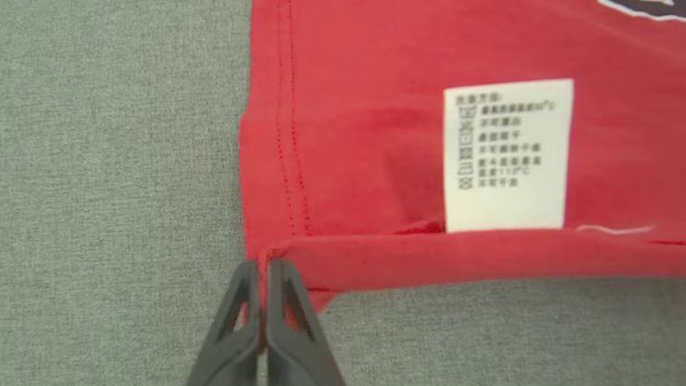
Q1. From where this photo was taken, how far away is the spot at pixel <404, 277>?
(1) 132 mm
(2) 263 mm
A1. 1

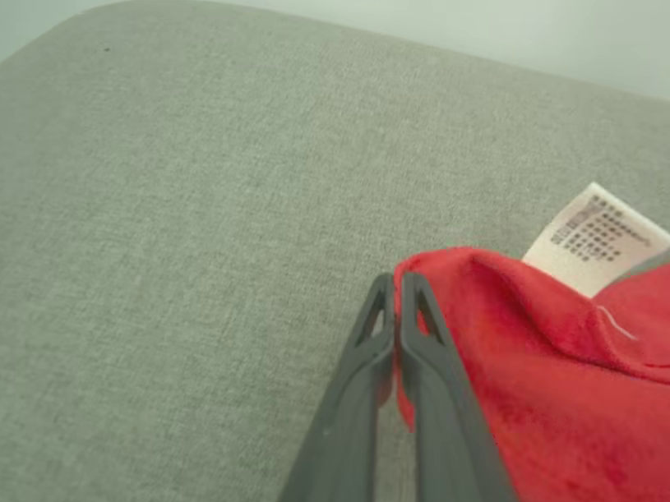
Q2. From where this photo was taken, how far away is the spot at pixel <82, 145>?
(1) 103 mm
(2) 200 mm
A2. 2

